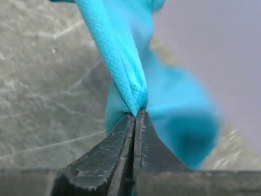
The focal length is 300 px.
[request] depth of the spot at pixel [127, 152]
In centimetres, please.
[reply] 9.6 centimetres
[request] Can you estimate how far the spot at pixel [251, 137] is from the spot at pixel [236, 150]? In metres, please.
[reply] 0.057 metres
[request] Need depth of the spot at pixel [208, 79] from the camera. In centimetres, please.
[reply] 80.0 centimetres
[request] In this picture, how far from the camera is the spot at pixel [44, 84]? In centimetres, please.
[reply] 63.8 centimetres
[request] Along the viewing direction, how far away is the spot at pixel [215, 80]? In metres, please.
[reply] 0.787 metres
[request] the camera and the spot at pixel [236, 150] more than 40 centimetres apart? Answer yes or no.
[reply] Yes
